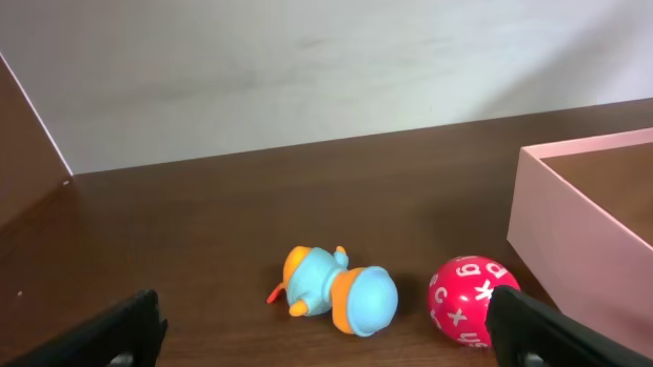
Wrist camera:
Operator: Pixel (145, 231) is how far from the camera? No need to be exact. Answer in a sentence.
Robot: Pixel (145, 231) sits 0.46 m from the camera.
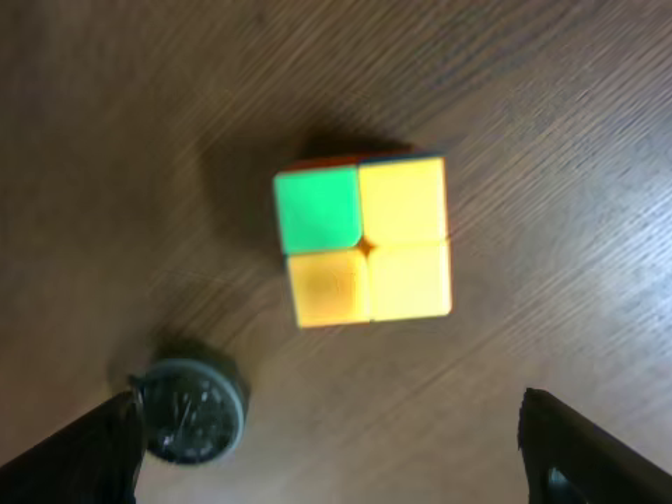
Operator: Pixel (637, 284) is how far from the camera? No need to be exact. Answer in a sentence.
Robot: Pixel (637, 284) sits 0.19 m from the camera.
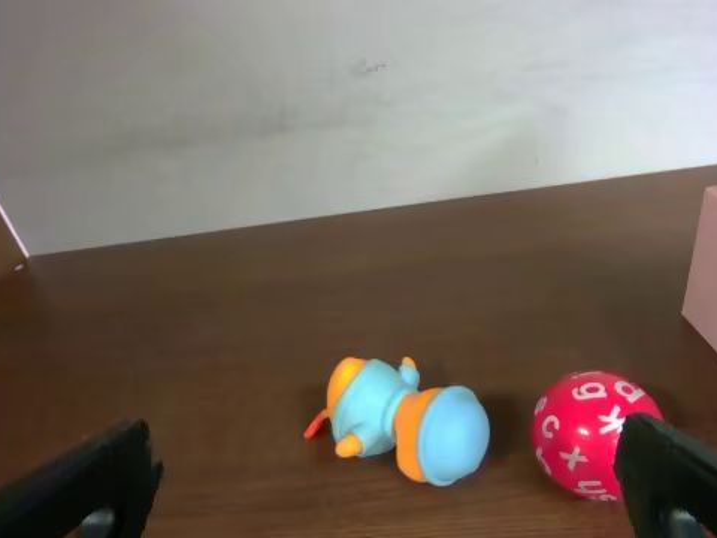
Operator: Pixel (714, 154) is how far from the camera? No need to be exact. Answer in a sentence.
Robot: Pixel (714, 154) sits 0.56 m from the camera.
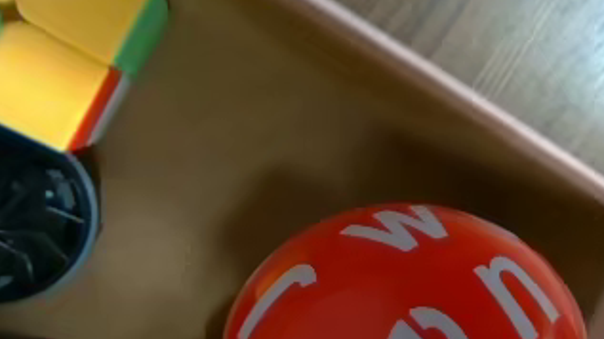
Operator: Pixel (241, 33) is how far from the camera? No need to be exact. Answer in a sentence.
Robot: Pixel (241, 33) sits 0.21 m from the camera.
